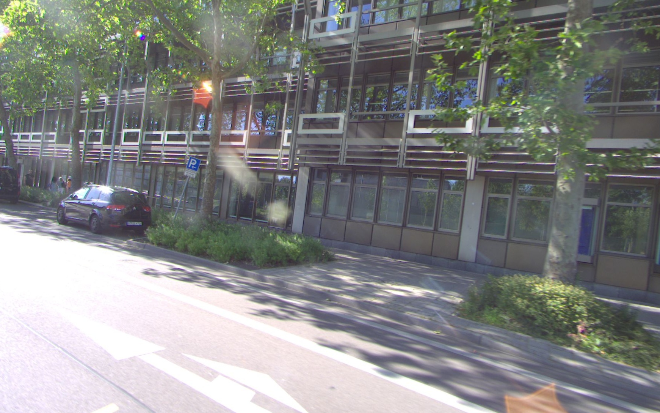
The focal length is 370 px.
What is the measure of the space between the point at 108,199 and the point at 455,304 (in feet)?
36.3

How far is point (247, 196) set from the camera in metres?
36.3

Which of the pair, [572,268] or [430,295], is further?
[430,295]

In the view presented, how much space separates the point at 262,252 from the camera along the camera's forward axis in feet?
32.0

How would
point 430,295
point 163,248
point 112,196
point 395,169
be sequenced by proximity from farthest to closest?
1. point 395,169
2. point 112,196
3. point 163,248
4. point 430,295

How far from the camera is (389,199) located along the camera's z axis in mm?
15998

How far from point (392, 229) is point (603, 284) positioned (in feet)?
22.7

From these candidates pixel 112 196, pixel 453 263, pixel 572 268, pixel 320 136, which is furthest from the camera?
pixel 320 136

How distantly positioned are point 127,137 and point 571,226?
30317 mm

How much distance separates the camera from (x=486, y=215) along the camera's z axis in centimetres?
1348

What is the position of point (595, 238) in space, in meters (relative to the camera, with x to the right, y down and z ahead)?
(8.13, 0.93, 11.63)

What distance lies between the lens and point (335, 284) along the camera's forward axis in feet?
27.5

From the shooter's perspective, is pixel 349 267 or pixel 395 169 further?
pixel 395 169

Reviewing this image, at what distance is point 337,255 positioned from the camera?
12.9m

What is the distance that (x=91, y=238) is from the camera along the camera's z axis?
1128 centimetres

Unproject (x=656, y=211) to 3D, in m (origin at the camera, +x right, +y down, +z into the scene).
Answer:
(9.53, 0.14, 11.16)

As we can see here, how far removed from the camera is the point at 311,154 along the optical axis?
1691 cm

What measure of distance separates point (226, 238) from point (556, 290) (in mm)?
7782

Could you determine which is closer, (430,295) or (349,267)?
(430,295)

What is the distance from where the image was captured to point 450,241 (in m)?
13.8

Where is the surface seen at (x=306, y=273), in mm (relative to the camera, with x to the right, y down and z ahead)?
(-583, 1612, 9358)

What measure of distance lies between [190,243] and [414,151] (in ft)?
27.2

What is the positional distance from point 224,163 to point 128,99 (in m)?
10.5
